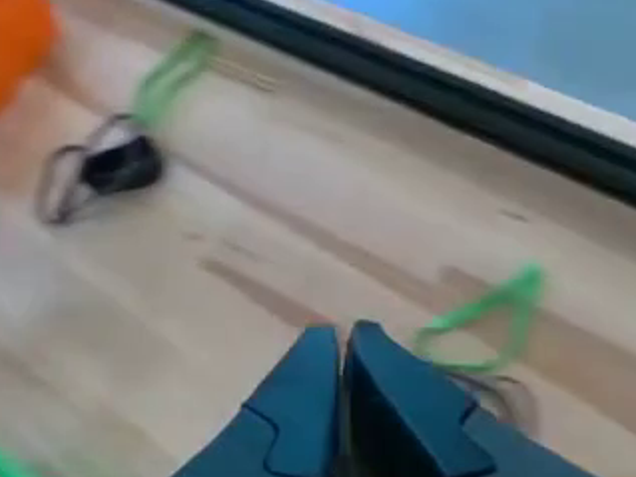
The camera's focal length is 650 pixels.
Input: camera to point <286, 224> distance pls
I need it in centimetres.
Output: 36.3 centimetres
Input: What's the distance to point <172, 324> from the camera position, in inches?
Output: 14.0 inches
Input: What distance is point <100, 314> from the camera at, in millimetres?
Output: 368 millimetres
